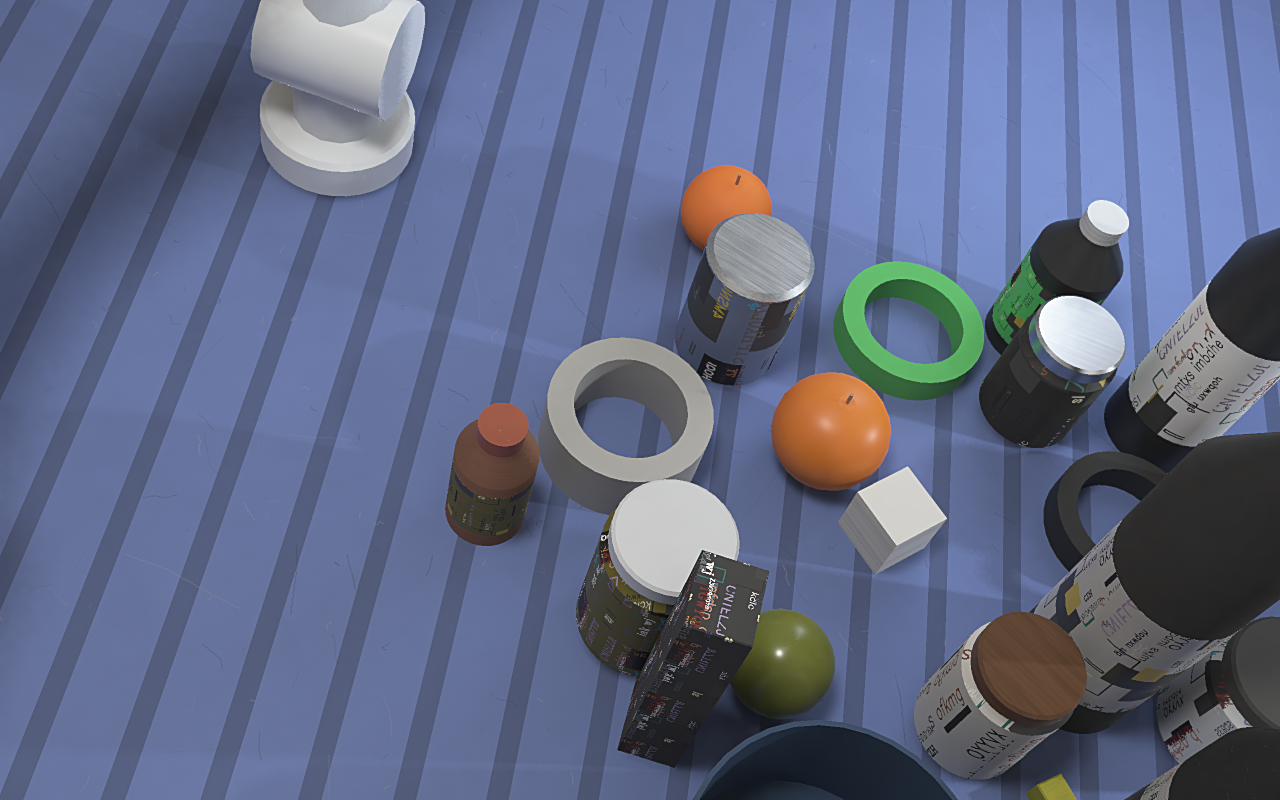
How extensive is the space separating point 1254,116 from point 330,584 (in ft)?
3.005

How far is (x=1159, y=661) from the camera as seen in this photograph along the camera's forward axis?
0.845 metres

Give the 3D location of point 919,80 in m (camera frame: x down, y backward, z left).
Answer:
(-0.272, -1.246, -0.238)

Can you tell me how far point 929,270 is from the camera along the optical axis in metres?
1.101

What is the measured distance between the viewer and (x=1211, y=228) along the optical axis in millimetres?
1217

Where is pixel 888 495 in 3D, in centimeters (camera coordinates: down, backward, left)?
(6.3, -96.4, -16.4)

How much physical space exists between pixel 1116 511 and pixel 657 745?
0.399 m

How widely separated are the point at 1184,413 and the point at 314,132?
64.1 centimetres

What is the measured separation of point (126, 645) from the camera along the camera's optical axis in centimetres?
86.0

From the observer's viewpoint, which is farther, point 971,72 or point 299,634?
point 971,72

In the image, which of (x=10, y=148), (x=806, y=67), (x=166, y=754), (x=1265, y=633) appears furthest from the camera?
(x=806, y=67)

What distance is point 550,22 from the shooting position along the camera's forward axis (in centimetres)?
120.0

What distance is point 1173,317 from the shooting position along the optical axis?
1.156 m

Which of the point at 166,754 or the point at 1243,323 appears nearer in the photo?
the point at 166,754

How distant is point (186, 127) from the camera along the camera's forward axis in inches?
42.20

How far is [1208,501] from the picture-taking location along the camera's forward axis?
2.484ft

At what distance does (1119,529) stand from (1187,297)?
0.399 meters
